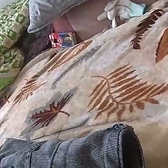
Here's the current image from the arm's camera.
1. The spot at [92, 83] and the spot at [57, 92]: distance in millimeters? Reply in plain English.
104mm or so.
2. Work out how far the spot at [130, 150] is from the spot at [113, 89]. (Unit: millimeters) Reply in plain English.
roughly 183mm
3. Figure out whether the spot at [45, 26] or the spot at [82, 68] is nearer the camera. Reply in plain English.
It looks like the spot at [82, 68] is nearer.
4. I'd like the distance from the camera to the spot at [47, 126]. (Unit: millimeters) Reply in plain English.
Depth: 351mm.
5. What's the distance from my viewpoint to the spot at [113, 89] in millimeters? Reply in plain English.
Looks like 331mm.
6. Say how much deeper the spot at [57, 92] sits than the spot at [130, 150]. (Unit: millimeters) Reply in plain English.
It's 296mm deeper.
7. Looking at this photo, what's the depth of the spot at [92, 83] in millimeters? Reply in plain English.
It's 388mm away.
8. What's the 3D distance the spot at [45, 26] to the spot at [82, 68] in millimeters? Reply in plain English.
About 273mm, straight-line.
